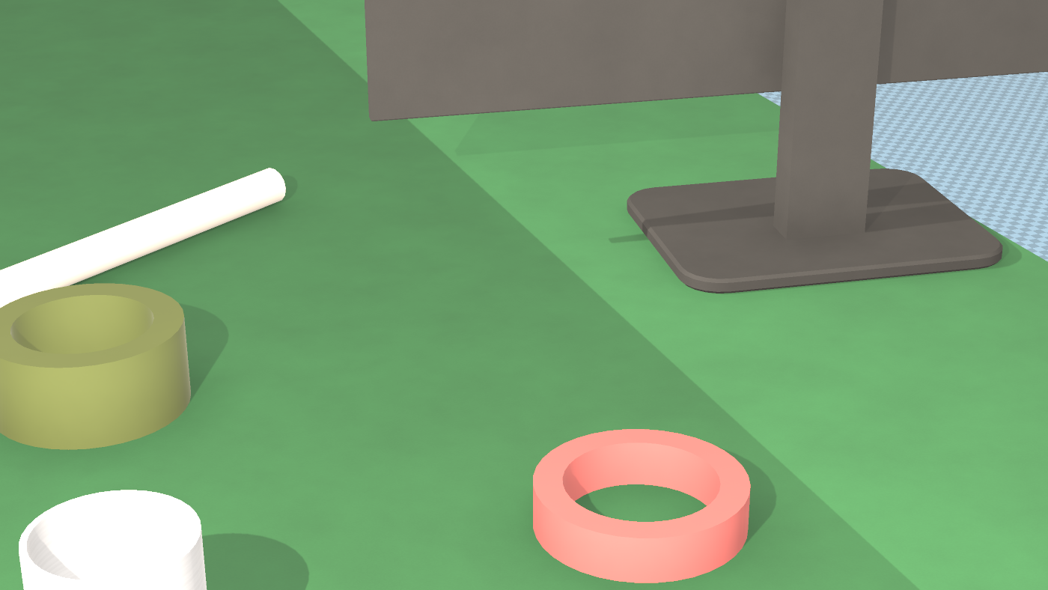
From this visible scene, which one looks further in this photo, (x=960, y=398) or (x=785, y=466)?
(x=960, y=398)

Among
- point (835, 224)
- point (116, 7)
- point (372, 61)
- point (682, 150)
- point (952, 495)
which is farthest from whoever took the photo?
point (116, 7)

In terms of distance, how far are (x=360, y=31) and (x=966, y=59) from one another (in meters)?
0.668

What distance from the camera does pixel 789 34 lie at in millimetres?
1139

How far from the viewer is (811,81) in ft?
3.732

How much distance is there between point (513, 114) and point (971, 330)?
49.5 centimetres

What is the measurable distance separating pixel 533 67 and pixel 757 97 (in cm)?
41.5

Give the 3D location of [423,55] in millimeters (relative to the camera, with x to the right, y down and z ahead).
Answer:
(-62, -147, 1101)

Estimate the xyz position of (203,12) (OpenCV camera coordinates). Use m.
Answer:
(-0.312, -0.274, 1.740)

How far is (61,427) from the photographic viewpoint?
0.937m

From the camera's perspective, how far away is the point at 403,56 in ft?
3.605

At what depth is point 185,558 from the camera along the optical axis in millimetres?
693

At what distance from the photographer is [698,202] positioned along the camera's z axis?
124.1cm

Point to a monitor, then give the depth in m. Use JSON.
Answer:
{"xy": [724, 59], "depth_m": 1.147}

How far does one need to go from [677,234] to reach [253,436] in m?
0.357

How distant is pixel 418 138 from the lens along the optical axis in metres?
1.396

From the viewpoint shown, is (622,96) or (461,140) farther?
(461,140)

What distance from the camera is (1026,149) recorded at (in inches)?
137.85
